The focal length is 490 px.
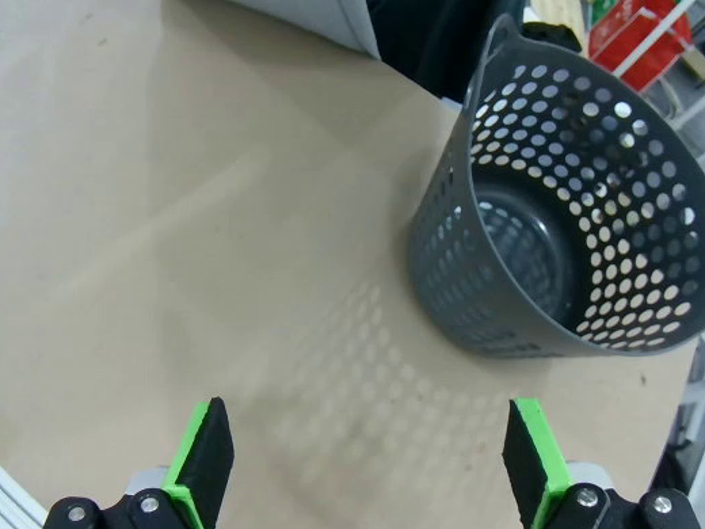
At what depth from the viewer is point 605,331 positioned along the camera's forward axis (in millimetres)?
394

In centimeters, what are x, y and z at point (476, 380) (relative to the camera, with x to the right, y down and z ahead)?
(11.6, 10.9, 44.5)

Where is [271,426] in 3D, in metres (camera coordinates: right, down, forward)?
(-0.069, 0.137, 0.399)

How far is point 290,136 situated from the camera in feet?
1.60

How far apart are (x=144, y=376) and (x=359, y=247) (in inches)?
9.04

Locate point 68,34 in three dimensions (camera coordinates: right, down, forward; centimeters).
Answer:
(-34.7, -27.8, 48.1)

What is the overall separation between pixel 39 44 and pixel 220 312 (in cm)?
41.2

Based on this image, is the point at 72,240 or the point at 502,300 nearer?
the point at 502,300

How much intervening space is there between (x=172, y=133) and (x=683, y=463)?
1.67m

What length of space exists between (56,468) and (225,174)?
1.042ft

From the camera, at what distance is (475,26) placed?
0.50 m

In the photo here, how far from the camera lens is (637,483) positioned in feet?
1.45

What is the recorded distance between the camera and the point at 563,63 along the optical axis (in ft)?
1.15

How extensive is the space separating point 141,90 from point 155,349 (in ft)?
0.91

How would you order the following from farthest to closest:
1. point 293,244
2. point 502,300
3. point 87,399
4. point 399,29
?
point 399,29 → point 293,244 → point 87,399 → point 502,300

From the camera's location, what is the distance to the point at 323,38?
538 mm

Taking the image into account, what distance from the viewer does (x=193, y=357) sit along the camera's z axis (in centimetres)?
40.5

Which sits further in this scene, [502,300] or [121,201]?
[121,201]

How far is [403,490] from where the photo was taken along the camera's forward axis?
15.81 inches

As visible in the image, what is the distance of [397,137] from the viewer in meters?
0.51

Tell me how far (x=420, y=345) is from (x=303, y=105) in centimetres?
27.5

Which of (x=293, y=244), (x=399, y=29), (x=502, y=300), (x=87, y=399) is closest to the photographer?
(x=502, y=300)
